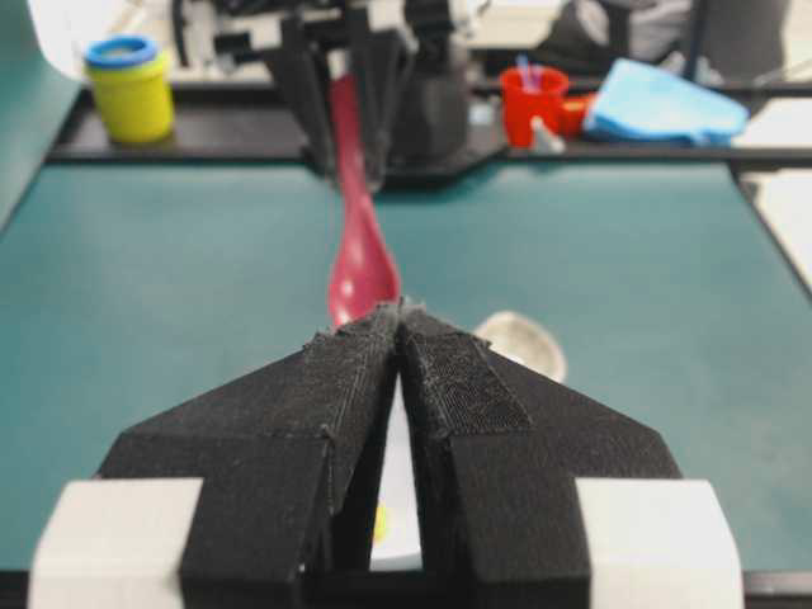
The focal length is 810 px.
**I'm about to grab the yellow tub. How wide is it?**
~2.9 inches.

**Give the 3D distance separating the yellow tub located at (131, 86) and the red cup located at (532, 103).**
~15.5 inches.

**What distance is the red cup from the camera at?**
~31.7 inches.

**From this vantage point, how far off is the blue cloth?**
~33.8 inches.

**How far from the camera would you say the yellow tub is?**
~30.6 inches.

